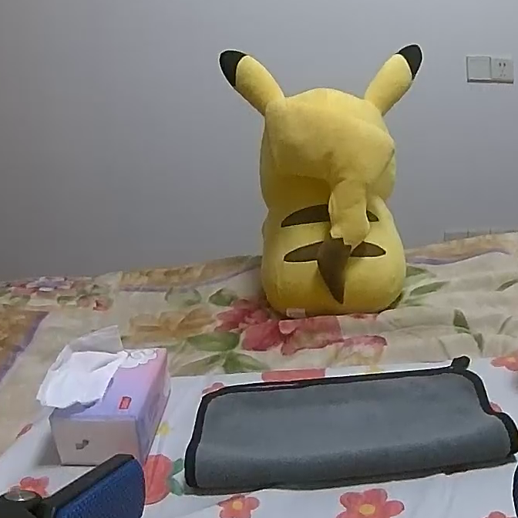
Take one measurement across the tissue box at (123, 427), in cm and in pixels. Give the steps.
Physical span ≈ 7.5 cm
Opposite edges: (105, 391), (141, 461)
Apparent span = √((141 − 105)² + (461 − 391)²) = 79 px
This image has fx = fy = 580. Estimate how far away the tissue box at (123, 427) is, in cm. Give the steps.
Distance from the camera = focal length × physical span / apparent span = 580 × 7.5 / 79 = 55.1 cm
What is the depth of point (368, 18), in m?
1.671
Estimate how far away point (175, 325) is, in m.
0.924
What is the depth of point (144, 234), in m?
1.851
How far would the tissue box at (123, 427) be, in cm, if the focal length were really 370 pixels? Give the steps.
Distance from the camera = focal length × physical span / apparent span = 370 × 7.5 / 79 = 35.1 cm
